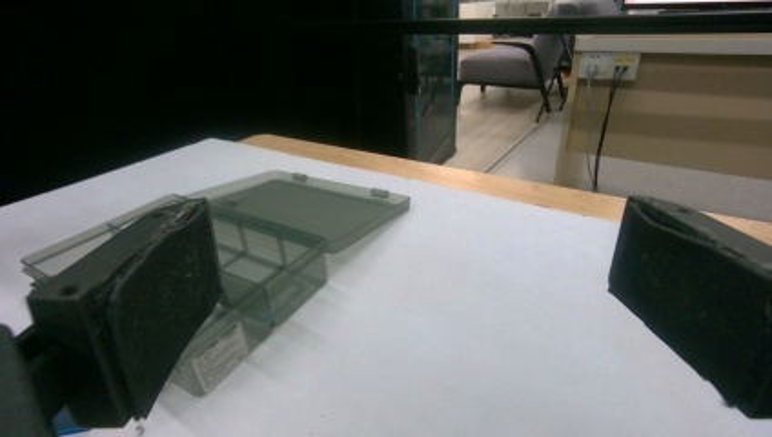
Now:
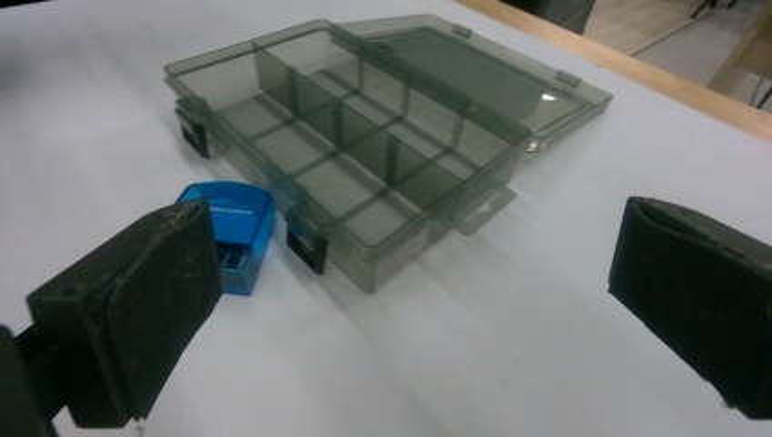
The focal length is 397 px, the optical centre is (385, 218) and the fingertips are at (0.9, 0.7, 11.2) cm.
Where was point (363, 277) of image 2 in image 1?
[189, 382]
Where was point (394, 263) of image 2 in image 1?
[215, 362]
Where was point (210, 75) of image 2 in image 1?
[68, 257]
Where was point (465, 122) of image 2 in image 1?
[284, 242]
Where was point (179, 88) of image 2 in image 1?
[34, 273]
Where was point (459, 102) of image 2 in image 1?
[274, 229]
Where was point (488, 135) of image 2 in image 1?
[299, 247]
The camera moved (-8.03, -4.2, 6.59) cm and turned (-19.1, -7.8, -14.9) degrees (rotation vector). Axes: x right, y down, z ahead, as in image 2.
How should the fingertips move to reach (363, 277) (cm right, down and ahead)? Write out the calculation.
Match in image 1: (189, 382)
Lens distortion: small
With the camera's turn undone = (189, 382) rotated by (19.1, 7.8, 14.9) degrees = (246, 195)
Shift in x = 246 - 363 = -117 px
Pixels from centre = 246 - 385 = -139 px
Depth = (focal length · move right - pixels from centre · move ahead) / shift = (397 · (-8.03) - (-139) · 6.59) / (-117) = (-3187.91 - (-916.01)) / (-117) = -2271.9 / (-117) = 19.4 cm
Right of the camera = (x - centre x) · depth / focal length = (363 - 385) · 19.4 / 397 = -1.1 cm
Down from the camera = (y - centre y) · depth / focal length = (277 - 218) · 19.4 / 397 = 2.9 cm
From the fingertips = (right, down, depth) - fingertips = (-1.1, 2.9, 19.4) - (0.9, 0.7, 11.2) = (-2.0, 2.2, 8.2) cm
If I closed now, would that point be between the fingertips? no
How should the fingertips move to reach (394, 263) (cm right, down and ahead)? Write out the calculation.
Match in image 1: (215, 362)
Lens distortion: small
With the camera's turn undone = (215, 362) rotated by (19.1, 7.8, 14.9) degrees = (270, 185)
Shift in x = 270 - 394 = -124 px
Pixels from centre = 270 - 385 = -115 px
Depth = (focal length · move right - pixels from centre · move ahead) / shift = (397 · (-8.03) - (-115) · 6.59) / (-124) = (-3187.91 - (-757.85)) / (-124) = -2430.06 / (-124) = 19.6 cm
Right of the camera = (x - centre x) · depth / focal length = (394 - 385) · 19.6 / 397 = 0.4 cm
Down from the camera = (y - centre y) · depth / focal length = (263 - 218) · 19.6 / 397 = 2.2 cm
From the fingertips = (right, down, depth) - fingertips = (0.4, 2.2, 19.6) - (0.9, 0.7, 11.2) = (-0.5, 1.5, 8.4) cm
If I closed now, would that point be between the fingertips? no
